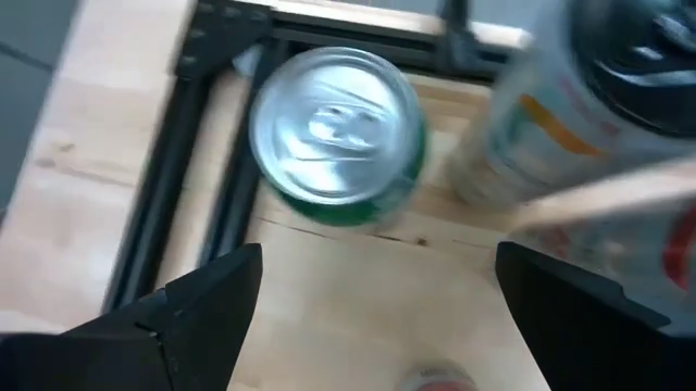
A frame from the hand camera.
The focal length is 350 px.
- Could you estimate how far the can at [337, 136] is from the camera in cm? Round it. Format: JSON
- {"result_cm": 13}
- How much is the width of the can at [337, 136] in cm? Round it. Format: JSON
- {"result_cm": 7}
